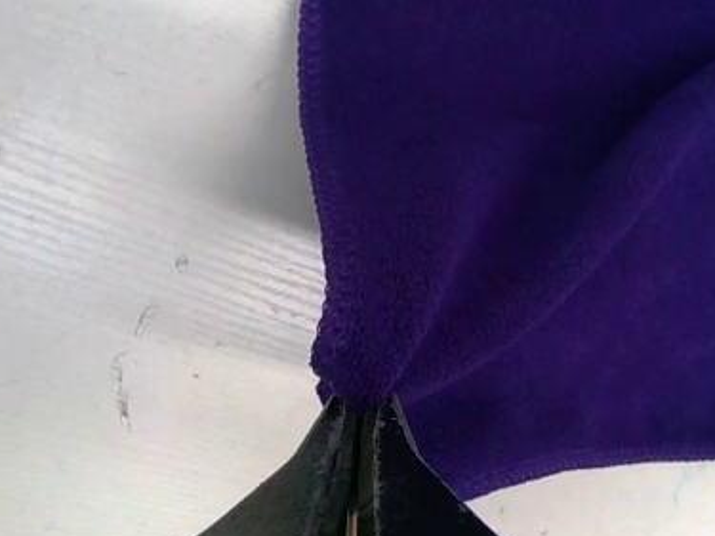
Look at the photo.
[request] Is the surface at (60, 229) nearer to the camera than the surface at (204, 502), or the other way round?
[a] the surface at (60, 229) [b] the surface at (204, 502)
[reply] [a] the surface at (60, 229)
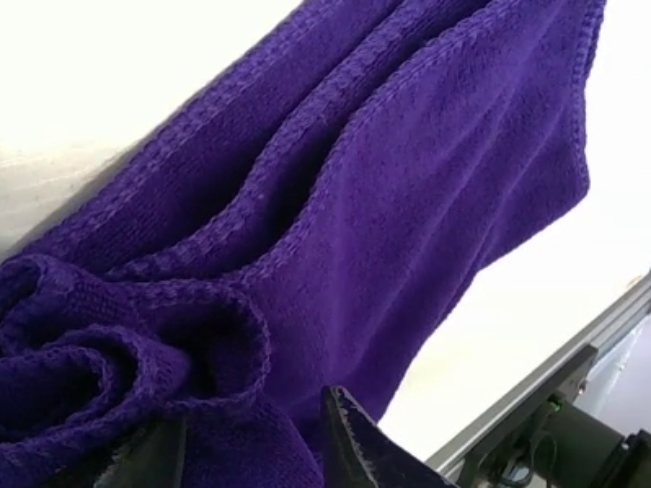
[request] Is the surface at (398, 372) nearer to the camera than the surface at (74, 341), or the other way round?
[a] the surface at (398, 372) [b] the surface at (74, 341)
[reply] [b] the surface at (74, 341)
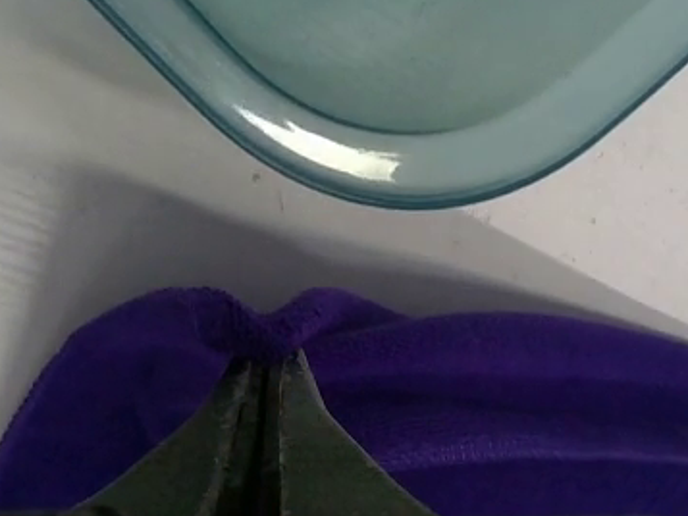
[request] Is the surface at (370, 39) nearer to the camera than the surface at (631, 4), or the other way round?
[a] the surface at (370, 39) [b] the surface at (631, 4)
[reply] [b] the surface at (631, 4)
